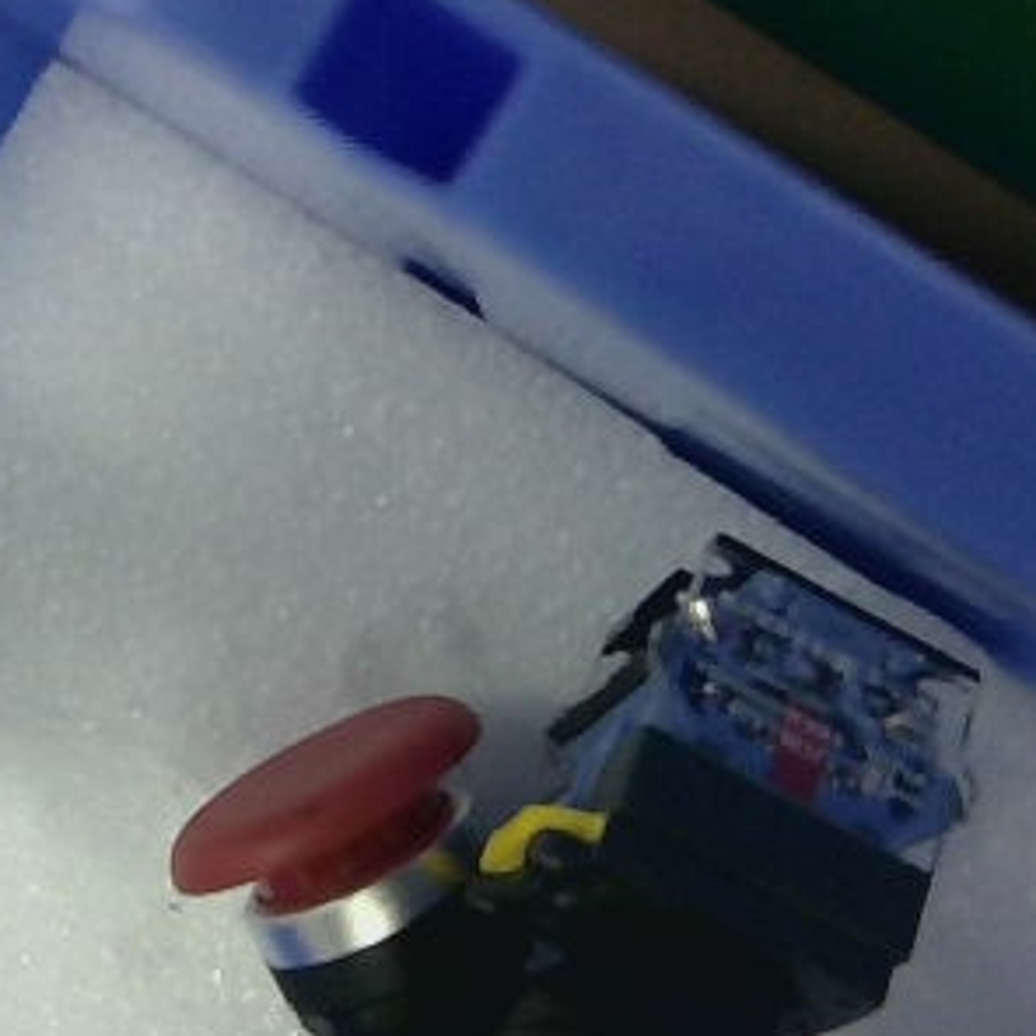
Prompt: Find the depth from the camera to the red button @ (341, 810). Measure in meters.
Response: 0.172 m

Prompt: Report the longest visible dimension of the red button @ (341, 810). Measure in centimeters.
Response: 3.6 cm

